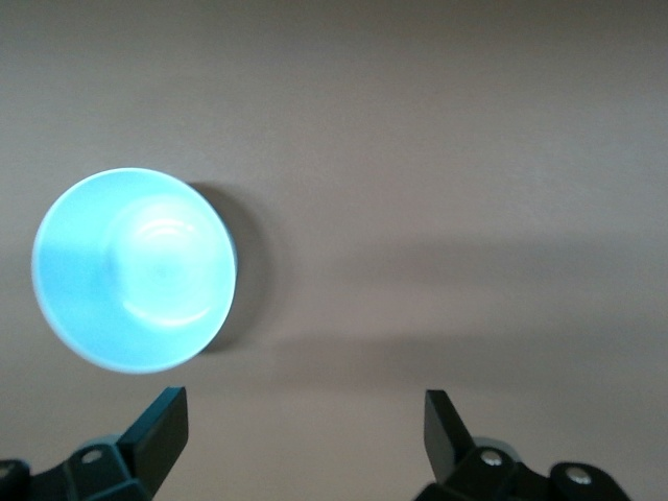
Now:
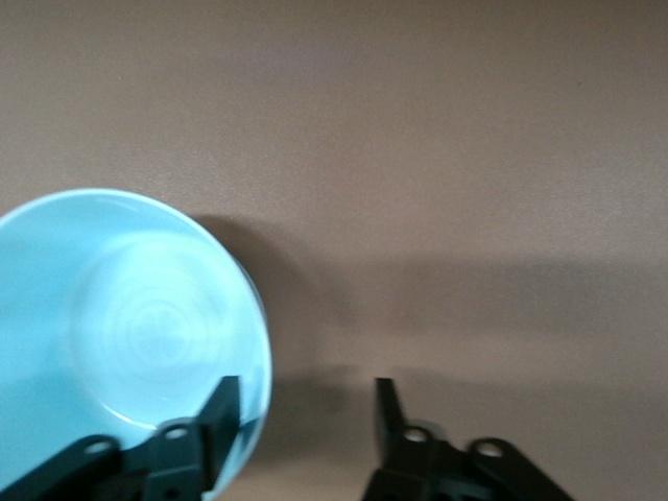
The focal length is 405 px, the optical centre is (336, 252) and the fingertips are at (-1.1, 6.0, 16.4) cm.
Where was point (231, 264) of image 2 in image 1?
[218, 216]
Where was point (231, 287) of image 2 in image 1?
[219, 233]
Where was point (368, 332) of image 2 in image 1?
[317, 276]
